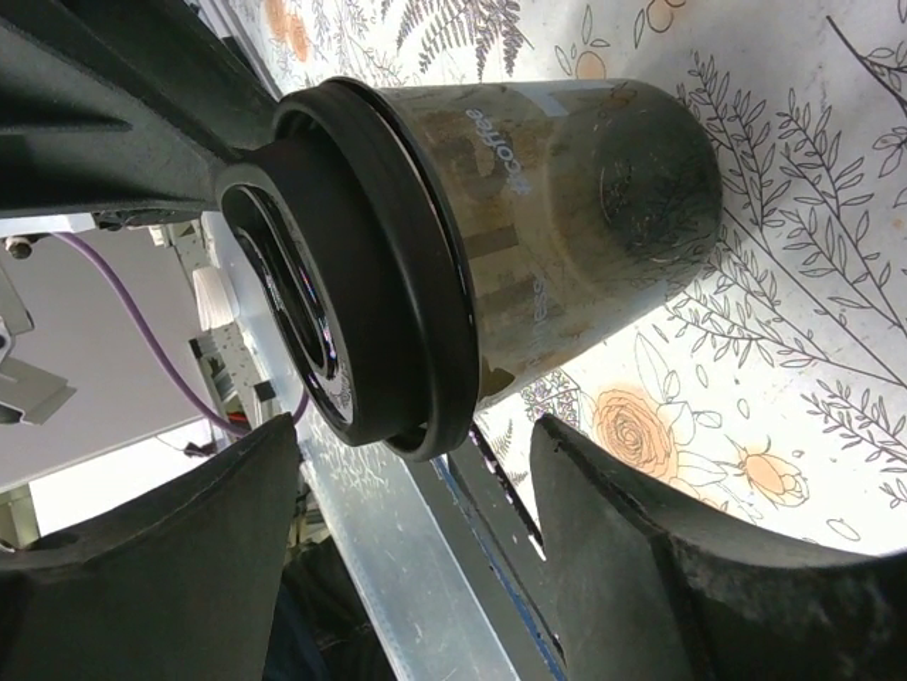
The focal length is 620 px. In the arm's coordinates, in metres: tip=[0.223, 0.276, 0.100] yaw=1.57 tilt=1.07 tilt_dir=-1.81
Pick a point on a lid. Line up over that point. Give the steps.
Lid: pixel (325, 205)
Spot straight below the gripper: (689, 310)
Error right in the image ≈ -0.006 m
Error up in the image ≈ 0.057 m
Image right, in the arm's axes = (cos(yaw), sin(yaw)) = (cos(1.57), sin(1.57)) = (0.001, 1.000)
Image up, in the arm's axes = (-sin(yaw), cos(yaw)) = (-1.000, 0.001)
Move = error right × image right + error up × image up = -0.006 × (0.001, 1.000) + 0.057 × (-1.000, 0.001) = (-0.057, -0.006) m
Target = tip + move = (0.223, 0.276) + (-0.057, -0.006) = (0.166, 0.270) m
Distance to move = √((-0.057)² + (-0.006)²) = 0.057 m
Lined up already (within 0.02 m)? 0.057 ≥ 0.02, so no
